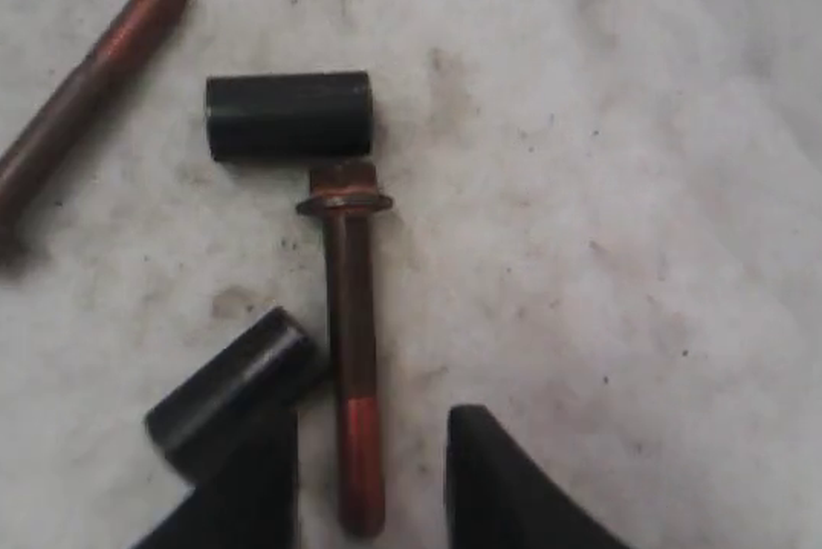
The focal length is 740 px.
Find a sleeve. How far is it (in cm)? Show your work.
Pixel: (288, 113)
Endpoints: (207, 121), (372, 115)
Apparent span = √((372 − 207)² + (121 − 115)²) = 165 px
Actual span ≈ 3.3 cm
Depth = focal length × actual span ÷ apparent span = 740 × 3.3 ÷ 165 = 14.8 cm
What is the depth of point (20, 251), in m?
0.157
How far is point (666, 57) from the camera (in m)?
0.175
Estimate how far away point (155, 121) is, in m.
0.165
